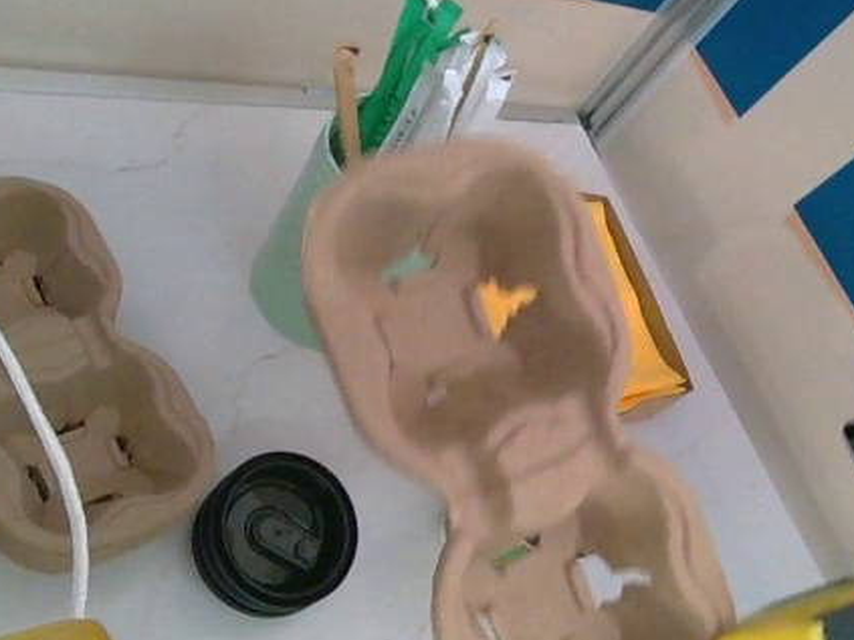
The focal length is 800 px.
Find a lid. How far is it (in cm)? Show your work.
Position in the image: (273, 542)
Endpoints: (217, 595), (334, 478)
Size in the image = sqrt((334 - 217)^2 + (595 - 478)^2) = 165 px
True size: about 9.3 cm
Depth = focal length * true size / size in the image = 800 * 9.3 / 165 = 45.1 cm
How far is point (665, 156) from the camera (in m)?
0.901
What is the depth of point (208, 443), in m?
0.418
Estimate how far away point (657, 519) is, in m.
0.273
